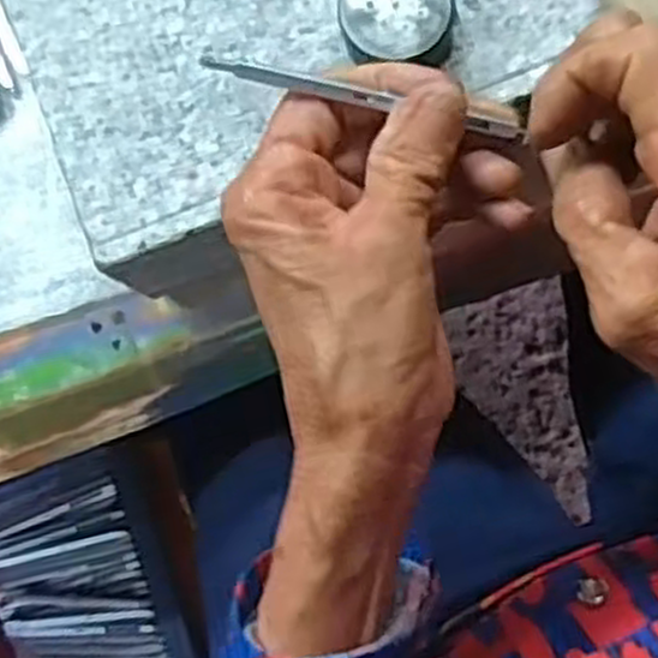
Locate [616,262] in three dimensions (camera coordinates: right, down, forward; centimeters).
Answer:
(7.5, -1.7, 24.2)

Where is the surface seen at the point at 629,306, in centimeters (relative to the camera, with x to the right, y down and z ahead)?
(7.7, -0.6, 24.0)

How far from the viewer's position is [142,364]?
42.5 centimetres

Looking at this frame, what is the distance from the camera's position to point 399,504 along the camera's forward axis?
10.51 inches

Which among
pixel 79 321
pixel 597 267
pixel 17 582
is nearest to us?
pixel 597 267

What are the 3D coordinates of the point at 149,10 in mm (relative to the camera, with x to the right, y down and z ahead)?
(-64, -114, 340)

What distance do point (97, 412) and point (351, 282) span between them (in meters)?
0.229

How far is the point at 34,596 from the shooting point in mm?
624

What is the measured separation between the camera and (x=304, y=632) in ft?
0.871

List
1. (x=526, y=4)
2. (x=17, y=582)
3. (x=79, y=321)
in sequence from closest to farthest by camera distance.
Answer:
(x=526, y=4)
(x=79, y=321)
(x=17, y=582)

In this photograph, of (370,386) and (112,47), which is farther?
(112,47)

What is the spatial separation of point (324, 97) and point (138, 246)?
10.1 centimetres

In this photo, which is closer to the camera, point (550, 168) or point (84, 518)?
point (550, 168)

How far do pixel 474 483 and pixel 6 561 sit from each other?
31.6cm

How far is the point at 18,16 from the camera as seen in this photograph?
1.138ft

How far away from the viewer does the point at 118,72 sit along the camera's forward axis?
0.340 m

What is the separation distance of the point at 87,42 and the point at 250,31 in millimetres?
59

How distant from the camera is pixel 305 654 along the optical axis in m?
0.265

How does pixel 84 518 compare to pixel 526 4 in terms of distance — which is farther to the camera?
pixel 84 518

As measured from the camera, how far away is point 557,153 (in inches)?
10.34

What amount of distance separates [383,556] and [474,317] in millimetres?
241

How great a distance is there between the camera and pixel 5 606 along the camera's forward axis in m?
0.623

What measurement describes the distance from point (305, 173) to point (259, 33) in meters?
0.097
